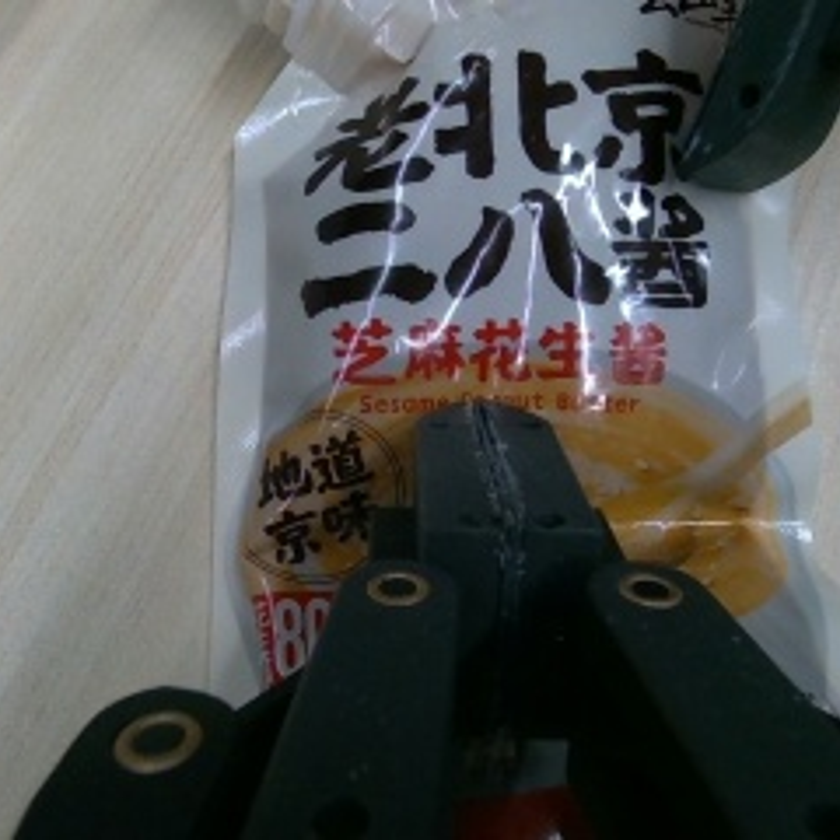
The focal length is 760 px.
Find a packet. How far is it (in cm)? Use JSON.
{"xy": [484, 253], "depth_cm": 10.5}
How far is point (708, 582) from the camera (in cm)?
9.5
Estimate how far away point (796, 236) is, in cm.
13.3
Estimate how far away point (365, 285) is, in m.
0.109
